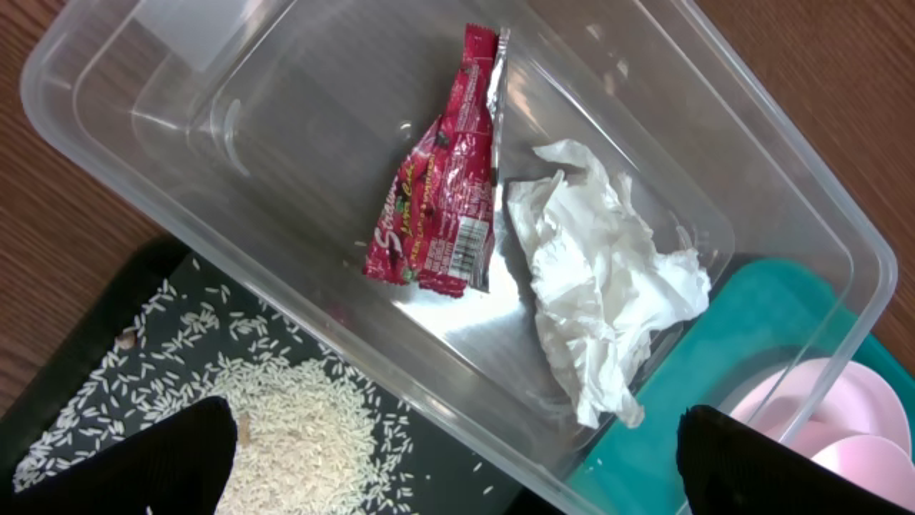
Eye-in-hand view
1. In which direction and by how much should the end effector translate sideways to align with the white napkin at pixel column 608, row 292? Roughly is fine.
84mm right.
2. What is the distance that the fingertips are from the red wrapper at pixel column 439, row 200? Roughly is fine.
~161mm.
3. Forward gap along the approach axis between gripper tips and the white napkin at pixel column 608, row 292? Roughly is fine.
~155mm.
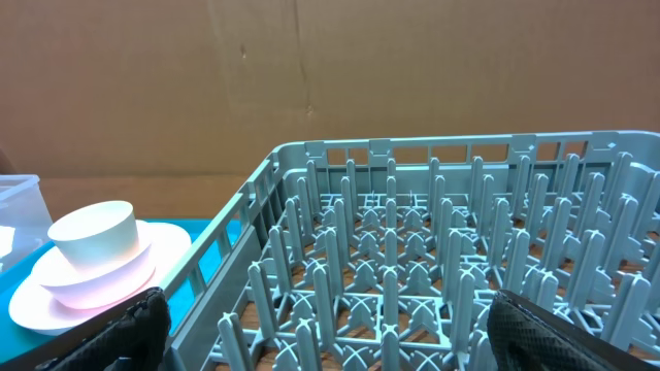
4. In which direction and by how much should the end effector translate sideways to align with the cup at pixel column 96, row 232? Roughly is fine.
230mm left.
5. What is the distance that the fingertips are from the plate at pixel column 41, row 308? Roughly is fine.
~399mm.
6. Forward gap along the approach axis between gripper tips and the cup at pixel column 96, row 232? Roughly is fine.
~206mm.
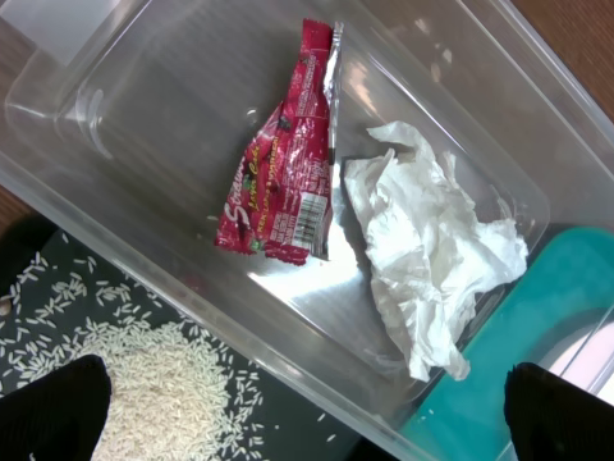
7. In which direction and by how much should the end effector translate sideways to align with the white napkin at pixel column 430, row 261? Roughly is fine.
74mm right.
8. What is the distance that the fingertips are from the red wrapper? Roughly is fine.
~168mm.
9. Forward gap along the approach axis between gripper tips and the white napkin? Roughly is fine.
~154mm.
